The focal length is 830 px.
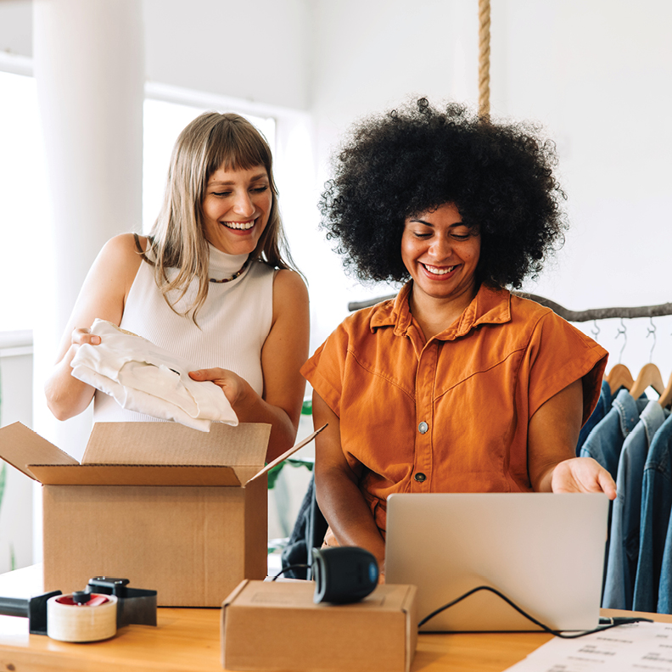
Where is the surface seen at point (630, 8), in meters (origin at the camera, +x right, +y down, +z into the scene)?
(1.22, -1.35, 3.42)

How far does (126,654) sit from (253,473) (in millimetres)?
294

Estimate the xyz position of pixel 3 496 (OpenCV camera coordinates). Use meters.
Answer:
(-1.27, 0.61, 3.17)

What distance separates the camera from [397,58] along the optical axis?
13.7 ft

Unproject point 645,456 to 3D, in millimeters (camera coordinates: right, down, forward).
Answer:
(747, 290, 2006)

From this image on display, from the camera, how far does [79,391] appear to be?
1656 mm

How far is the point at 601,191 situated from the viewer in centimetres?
351

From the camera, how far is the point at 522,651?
1.02 metres

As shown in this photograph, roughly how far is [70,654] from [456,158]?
1.11m

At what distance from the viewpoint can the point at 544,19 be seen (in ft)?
12.1

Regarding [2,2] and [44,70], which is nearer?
[44,70]

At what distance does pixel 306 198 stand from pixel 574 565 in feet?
11.8

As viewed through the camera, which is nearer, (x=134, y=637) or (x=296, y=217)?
(x=134, y=637)

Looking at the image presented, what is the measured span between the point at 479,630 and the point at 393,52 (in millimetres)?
3586

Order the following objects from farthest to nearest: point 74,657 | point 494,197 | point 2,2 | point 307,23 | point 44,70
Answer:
point 307,23, point 2,2, point 44,70, point 494,197, point 74,657

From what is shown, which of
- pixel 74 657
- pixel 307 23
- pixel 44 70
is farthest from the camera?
pixel 307 23

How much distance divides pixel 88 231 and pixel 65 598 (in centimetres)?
168

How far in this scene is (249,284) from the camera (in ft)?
5.89

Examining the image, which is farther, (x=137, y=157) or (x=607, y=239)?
(x=607, y=239)

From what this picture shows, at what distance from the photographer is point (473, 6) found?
3.87 metres

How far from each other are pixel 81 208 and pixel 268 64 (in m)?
1.94

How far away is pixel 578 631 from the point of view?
108 centimetres

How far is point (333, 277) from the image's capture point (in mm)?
4406
